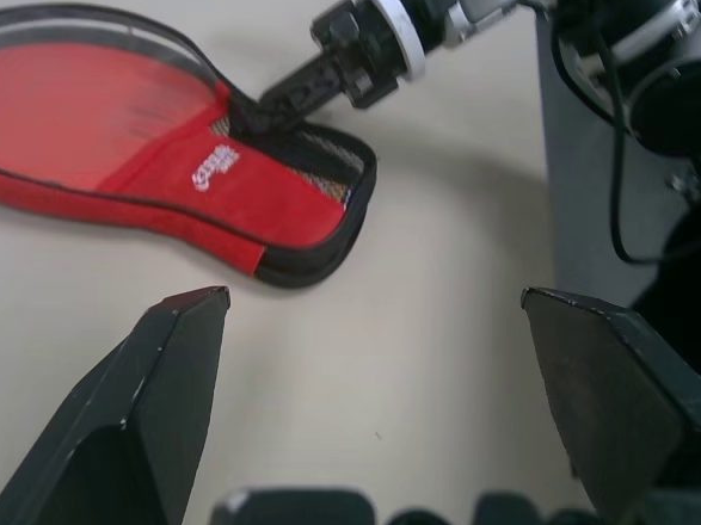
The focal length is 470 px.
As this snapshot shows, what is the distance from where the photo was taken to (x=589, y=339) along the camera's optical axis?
0.08m

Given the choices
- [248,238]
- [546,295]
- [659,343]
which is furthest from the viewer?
[248,238]

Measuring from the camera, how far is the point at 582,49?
0.27 m

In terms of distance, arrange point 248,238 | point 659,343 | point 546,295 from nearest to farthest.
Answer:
point 659,343 < point 546,295 < point 248,238

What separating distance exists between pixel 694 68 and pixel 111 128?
0.31 metres

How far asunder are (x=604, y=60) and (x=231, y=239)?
227 millimetres

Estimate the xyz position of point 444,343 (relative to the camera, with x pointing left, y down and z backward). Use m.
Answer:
(-0.048, 0.042, -0.243)

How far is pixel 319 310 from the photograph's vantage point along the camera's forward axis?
23.8 cm

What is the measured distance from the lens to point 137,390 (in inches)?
2.40

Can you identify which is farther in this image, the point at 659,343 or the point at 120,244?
the point at 120,244

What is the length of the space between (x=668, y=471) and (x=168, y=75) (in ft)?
1.04

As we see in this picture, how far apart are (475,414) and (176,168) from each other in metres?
0.19

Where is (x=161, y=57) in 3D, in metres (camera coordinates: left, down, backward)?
(0.124, -0.134, -0.302)

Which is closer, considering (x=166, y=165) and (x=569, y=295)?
(x=569, y=295)

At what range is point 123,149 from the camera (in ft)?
0.81

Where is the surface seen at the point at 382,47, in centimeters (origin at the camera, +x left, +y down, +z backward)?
(-1.7, -11.2, -24.4)

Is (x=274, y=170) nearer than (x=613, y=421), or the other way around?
(x=613, y=421)

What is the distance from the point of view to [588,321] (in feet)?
0.26

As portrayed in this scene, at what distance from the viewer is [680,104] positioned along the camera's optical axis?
25.8 cm

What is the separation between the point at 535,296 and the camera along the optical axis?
10.2 centimetres

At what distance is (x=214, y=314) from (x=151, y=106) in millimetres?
227

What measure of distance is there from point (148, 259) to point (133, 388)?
0.18 meters

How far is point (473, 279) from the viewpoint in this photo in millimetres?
279
